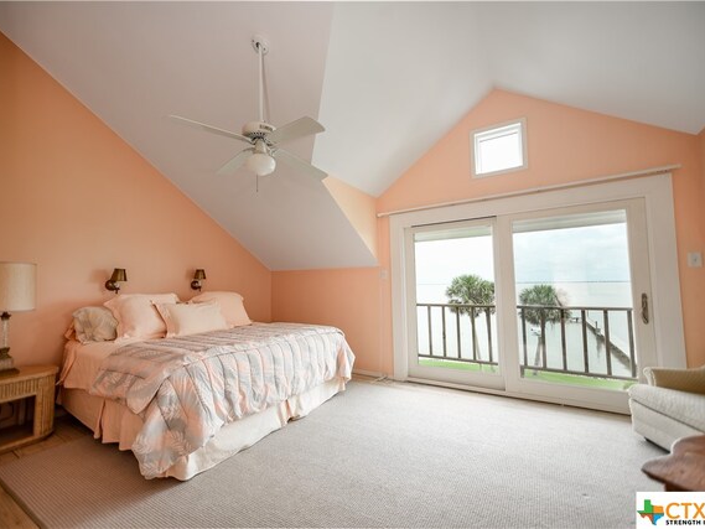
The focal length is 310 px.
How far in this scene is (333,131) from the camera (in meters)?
2.75

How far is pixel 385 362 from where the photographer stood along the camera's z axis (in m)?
3.90

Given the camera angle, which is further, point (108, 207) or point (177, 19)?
point (108, 207)

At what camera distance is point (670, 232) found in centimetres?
255

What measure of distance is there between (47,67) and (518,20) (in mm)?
4039

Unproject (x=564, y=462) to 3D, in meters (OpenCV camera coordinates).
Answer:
(1.34, 1.26, 1.99)

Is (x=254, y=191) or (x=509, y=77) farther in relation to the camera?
(x=254, y=191)

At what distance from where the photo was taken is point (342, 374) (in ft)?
10.6

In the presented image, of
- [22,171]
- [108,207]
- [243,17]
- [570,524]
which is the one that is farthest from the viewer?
[108,207]

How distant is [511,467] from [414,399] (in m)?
1.26

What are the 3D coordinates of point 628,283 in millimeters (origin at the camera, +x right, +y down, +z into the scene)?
(2416, 163, 2748)

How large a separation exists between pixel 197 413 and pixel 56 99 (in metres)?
3.24

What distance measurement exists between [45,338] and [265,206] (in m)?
2.37

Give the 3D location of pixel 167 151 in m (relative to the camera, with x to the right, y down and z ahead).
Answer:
(-2.00, -1.22, 3.34)

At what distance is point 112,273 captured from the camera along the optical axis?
317cm

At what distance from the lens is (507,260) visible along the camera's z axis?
10.6 ft

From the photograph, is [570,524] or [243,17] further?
[243,17]

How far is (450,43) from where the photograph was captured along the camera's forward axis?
253 cm

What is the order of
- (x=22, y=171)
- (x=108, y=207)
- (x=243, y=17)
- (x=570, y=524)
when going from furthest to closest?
(x=108, y=207)
(x=22, y=171)
(x=243, y=17)
(x=570, y=524)

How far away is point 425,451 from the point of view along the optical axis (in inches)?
84.6

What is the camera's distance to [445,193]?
3568mm

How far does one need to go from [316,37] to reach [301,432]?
113 inches

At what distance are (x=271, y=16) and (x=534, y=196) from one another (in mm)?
2707
